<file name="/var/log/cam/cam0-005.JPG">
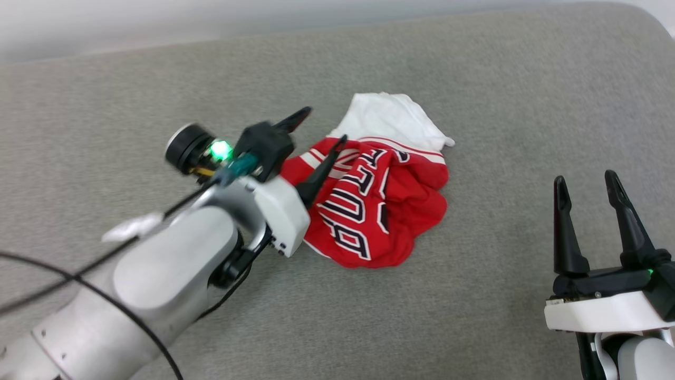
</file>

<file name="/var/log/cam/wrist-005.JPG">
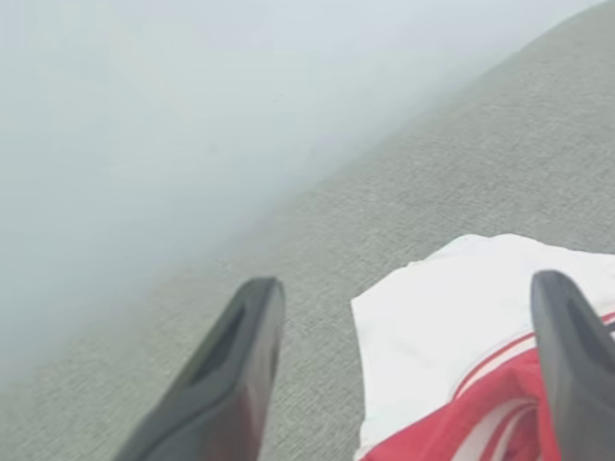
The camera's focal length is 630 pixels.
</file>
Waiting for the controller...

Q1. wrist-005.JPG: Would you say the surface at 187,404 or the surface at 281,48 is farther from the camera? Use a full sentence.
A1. Of the surface at 187,404 and the surface at 281,48, the more remote from the camera is the surface at 281,48.

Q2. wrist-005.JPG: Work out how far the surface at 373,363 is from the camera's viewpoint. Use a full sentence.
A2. The distance between the lens and the surface at 373,363 is 0.28 m.

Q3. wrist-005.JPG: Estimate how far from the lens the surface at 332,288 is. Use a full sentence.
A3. The camera sees the surface at 332,288 at a depth of 0.33 m.

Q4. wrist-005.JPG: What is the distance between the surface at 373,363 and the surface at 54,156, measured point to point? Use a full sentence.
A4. Measured in 3D, the distance from the surface at 373,363 to the surface at 54,156 is 0.30 m.

